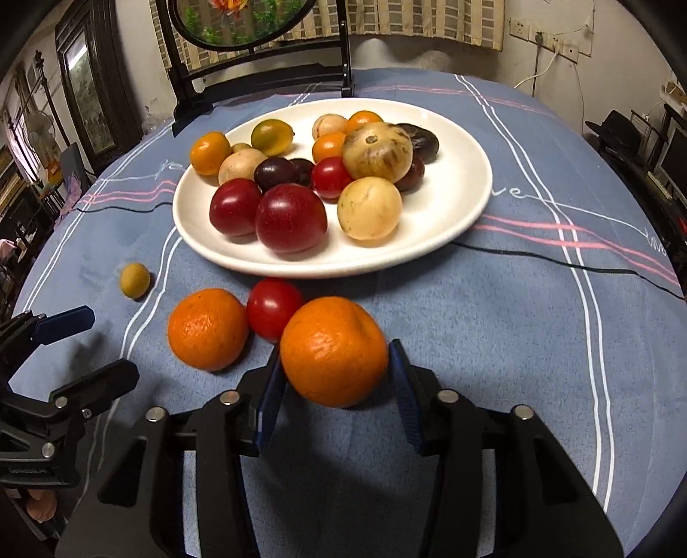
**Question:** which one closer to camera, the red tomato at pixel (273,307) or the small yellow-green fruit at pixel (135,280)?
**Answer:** The red tomato.

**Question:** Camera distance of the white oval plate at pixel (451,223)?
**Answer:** 13.2 centimeters.

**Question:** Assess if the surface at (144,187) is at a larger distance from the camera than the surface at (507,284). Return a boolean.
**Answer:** True

